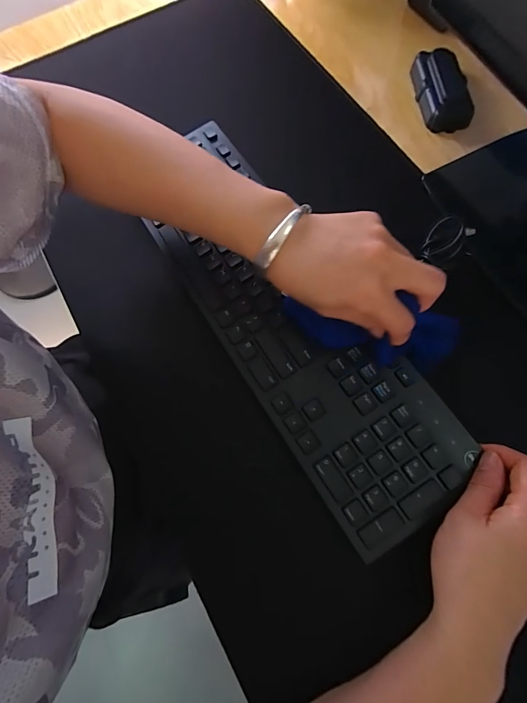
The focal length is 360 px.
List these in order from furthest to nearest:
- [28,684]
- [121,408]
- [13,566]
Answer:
[121,408] > [13,566] > [28,684]

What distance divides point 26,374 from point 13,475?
0.07 meters

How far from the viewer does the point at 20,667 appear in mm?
197

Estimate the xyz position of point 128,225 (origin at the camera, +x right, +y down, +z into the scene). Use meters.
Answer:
(-0.138, -0.129, 0.366)

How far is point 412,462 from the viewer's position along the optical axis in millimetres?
282

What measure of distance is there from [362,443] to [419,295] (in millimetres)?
123

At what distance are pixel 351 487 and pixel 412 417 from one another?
7.5 centimetres

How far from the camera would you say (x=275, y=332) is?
1.053ft

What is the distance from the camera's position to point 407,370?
300mm

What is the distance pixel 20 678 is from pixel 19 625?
0.03m

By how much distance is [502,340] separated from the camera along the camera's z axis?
31.8 centimetres

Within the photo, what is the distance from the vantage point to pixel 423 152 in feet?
1.32

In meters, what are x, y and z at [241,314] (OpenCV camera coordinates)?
(-0.020, -0.034, 0.329)

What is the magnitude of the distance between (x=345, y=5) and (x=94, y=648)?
36.87 inches

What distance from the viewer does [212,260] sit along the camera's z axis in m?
0.35

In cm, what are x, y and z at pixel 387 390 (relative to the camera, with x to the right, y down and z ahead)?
(10.4, 3.2, 30.0)

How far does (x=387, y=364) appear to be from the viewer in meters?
0.30

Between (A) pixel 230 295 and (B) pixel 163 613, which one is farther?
(B) pixel 163 613

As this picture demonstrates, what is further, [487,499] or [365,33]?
[365,33]

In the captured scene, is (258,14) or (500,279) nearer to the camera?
(500,279)

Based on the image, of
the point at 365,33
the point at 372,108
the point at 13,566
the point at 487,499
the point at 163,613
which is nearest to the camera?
the point at 13,566

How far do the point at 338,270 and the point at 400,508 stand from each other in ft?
0.61

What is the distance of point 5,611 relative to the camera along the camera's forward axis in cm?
20.9
